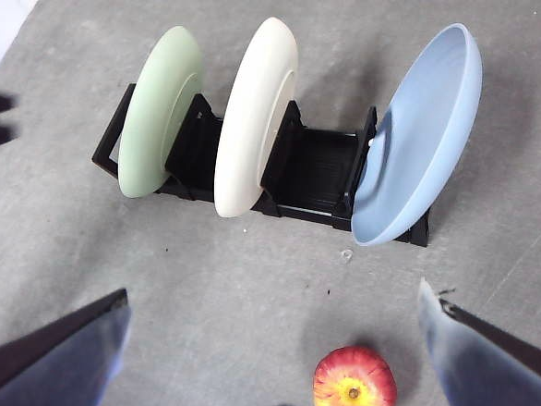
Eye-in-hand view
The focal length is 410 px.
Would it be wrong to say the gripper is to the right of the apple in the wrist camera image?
yes

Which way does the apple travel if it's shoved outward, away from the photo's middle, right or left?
right

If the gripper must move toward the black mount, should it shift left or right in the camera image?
right

